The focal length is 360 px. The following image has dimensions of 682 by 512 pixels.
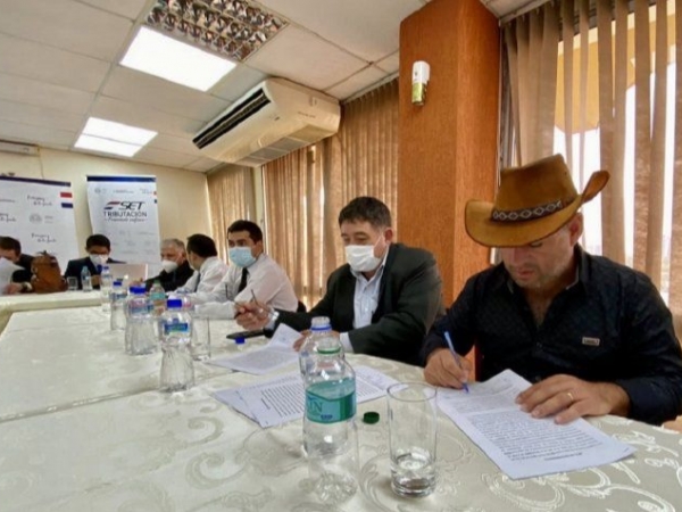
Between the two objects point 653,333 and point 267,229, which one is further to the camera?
point 267,229

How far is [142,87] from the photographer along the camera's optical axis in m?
2.80

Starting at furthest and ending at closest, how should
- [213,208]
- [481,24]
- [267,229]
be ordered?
[213,208]
[267,229]
[481,24]

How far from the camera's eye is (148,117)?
3.43 metres

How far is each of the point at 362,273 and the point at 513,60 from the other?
5.19 ft

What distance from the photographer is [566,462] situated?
0.57 metres

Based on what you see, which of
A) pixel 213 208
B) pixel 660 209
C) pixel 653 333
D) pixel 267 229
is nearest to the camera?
pixel 653 333

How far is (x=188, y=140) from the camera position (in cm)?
413

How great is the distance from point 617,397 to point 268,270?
1960 mm

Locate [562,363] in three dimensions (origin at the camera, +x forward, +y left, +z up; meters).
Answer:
(1.00, -0.61, -0.30)

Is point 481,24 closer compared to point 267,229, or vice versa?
point 481,24

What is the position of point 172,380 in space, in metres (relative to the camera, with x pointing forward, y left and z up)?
(0.93, 0.43, -0.32)

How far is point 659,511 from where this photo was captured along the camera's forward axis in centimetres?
46

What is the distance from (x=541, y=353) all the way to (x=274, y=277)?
170 centimetres

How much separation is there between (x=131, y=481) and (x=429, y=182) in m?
1.87

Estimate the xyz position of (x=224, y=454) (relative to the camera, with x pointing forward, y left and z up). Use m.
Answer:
(0.61, 0.20, -0.33)

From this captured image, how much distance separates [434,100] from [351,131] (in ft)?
4.24

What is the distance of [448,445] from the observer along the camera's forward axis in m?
0.63

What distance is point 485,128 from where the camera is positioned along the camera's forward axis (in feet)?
6.84

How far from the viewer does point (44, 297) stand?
2631 millimetres

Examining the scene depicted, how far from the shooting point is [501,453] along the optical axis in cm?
59

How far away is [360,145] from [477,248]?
153 cm

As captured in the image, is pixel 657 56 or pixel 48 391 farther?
pixel 657 56
